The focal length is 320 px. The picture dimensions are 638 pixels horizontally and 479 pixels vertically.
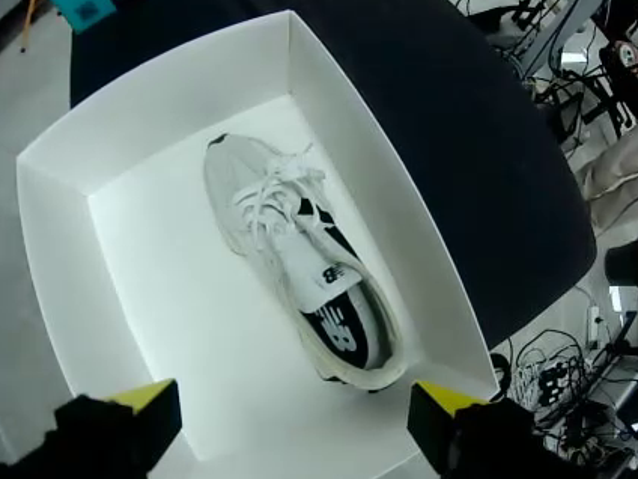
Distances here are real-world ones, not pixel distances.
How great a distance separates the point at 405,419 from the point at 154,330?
0.921 feet

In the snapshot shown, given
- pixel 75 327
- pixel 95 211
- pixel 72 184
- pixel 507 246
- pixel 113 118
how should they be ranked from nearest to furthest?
1. pixel 75 327
2. pixel 113 118
3. pixel 72 184
4. pixel 95 211
5. pixel 507 246

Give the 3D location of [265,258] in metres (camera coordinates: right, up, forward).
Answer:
(-0.044, -0.015, 0.257)

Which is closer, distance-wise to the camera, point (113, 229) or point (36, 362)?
point (113, 229)

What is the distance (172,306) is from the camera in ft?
1.055

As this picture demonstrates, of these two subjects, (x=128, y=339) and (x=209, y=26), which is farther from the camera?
(x=209, y=26)

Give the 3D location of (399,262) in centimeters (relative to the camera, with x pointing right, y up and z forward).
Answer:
(8.0, -2.2, 30.8)

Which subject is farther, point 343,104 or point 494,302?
point 494,302

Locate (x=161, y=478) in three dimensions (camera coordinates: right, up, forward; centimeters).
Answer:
(-14.8, -22.7, 21.2)

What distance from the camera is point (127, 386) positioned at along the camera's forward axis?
248mm

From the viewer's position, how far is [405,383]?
11.93 inches

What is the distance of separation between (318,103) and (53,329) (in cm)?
32.9

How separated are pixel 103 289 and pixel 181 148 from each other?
0.637ft

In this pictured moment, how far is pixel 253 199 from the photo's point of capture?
0.270 m

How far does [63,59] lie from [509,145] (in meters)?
2.183

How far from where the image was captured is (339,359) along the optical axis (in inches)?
9.55

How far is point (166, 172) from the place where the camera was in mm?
349

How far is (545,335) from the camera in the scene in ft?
3.706

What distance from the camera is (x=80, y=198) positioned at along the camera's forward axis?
31.4 cm

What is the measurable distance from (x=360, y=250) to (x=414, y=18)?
1.409ft

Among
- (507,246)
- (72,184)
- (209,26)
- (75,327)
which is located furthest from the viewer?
(209,26)

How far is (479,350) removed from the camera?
20.5cm

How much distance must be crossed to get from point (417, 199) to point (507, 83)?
41.5cm
